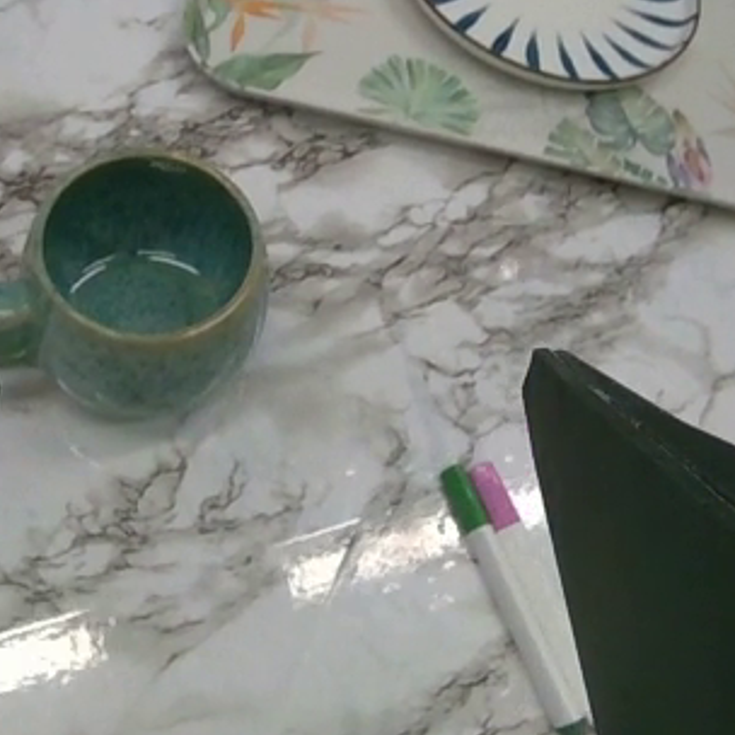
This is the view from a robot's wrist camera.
Question: Give me the width of the green glazed cup, please.
Answer: 10.8 centimeters

Question: Tell me the distance from the viewpoint to the pink-purple cap.
Answer: 43.5 centimeters

